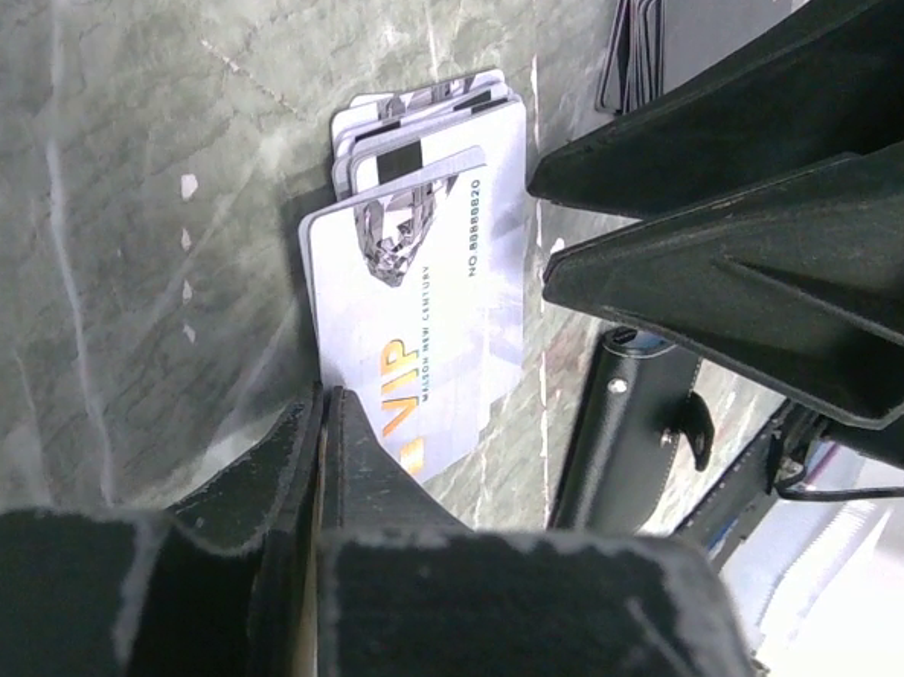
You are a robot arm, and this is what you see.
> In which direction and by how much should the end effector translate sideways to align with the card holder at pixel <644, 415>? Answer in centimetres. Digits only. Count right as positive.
+12.1
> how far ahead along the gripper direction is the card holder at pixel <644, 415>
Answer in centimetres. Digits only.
5.9
